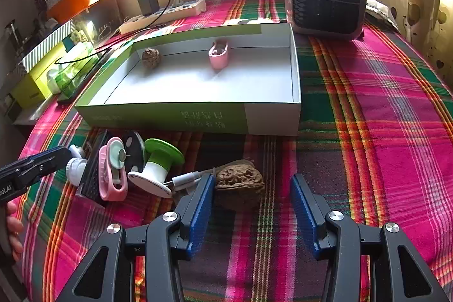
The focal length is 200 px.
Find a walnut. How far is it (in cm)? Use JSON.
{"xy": [241, 181], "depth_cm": 10.9}
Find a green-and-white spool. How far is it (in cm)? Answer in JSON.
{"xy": [159, 161], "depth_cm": 12.2}
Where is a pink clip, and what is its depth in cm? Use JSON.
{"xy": [113, 173], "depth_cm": 11.8}
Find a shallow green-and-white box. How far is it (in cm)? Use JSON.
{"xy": [188, 116], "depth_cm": 14.6}
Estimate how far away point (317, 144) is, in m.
0.145
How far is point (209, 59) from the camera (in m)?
0.237
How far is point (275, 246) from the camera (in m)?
0.102
